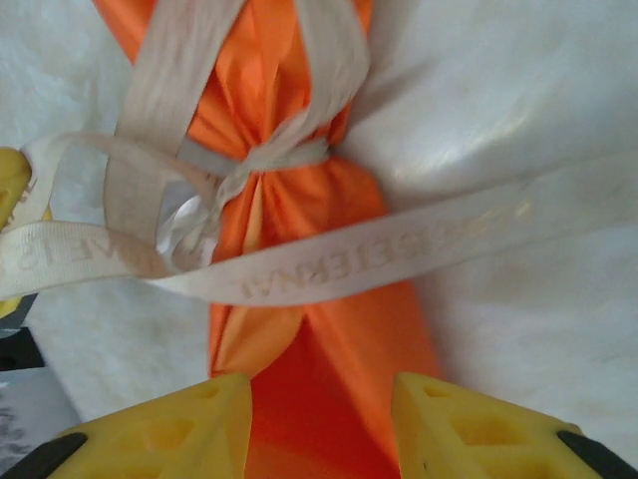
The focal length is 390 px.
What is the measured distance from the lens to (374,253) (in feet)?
0.494

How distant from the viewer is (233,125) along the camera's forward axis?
0.494 feet

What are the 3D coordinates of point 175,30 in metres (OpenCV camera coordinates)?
(-0.049, -0.072, 0.132)

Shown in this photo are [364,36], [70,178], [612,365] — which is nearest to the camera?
[364,36]

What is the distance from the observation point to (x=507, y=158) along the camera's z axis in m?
0.146

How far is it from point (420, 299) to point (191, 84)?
0.133 metres

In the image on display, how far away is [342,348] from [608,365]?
104mm

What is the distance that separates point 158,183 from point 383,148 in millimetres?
95

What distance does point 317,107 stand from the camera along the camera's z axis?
130 millimetres

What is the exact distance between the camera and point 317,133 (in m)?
0.148

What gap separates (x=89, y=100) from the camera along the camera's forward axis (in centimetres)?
26.6

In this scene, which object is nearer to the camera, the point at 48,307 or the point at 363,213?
the point at 363,213

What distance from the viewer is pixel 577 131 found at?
0.132 meters

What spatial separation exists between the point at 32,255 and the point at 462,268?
16.4cm

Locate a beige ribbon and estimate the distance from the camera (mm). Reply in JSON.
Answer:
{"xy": [329, 263], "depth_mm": 149}

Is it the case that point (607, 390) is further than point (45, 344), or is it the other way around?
point (45, 344)

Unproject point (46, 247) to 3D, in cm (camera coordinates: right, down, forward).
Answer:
(-9.4, 0.1, 13.3)

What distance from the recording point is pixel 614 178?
0.131 meters
